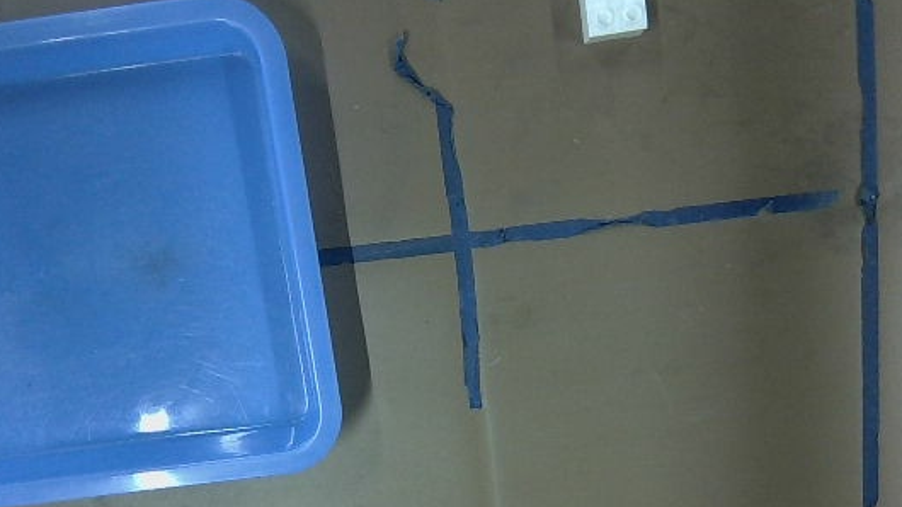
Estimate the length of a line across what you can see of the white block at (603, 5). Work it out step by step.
Real span ≈ 3.4 cm
Edges: (581, 8), (645, 0)
Span in pixels = √((645 − 581)² + (8 − 0)²) = 64 px
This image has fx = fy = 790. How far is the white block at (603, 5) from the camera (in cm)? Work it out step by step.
Distance from the camera = focal length × real span ÷ span in pixels = 790 × 3.4 ÷ 64 = 42.0 cm
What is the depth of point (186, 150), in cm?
45.6
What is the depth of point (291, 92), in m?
0.420
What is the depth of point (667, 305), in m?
0.473
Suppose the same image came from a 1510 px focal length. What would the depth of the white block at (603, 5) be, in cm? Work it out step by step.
Distance from the camera = focal length × real span ÷ span in pixels = 1510 × 3.4 ÷ 64 = 80.2 cm
